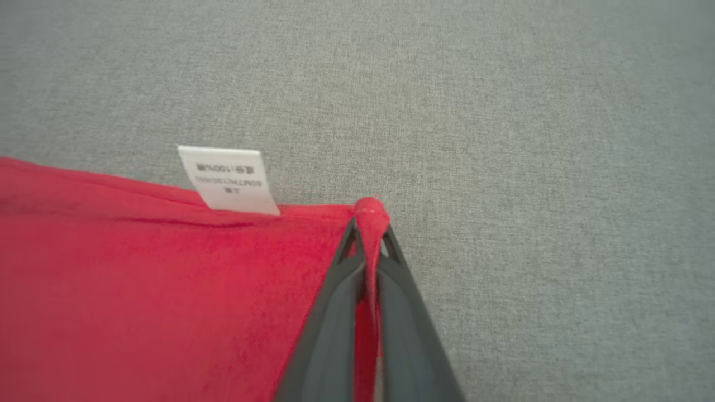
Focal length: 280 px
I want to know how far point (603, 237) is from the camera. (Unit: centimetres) 13.7 centimetres
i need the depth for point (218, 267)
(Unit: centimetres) 13.0 centimetres
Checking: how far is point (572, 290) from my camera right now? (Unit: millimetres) 127 millimetres
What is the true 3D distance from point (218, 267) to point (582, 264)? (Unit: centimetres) 17.6 centimetres
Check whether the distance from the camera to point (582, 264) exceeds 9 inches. nope
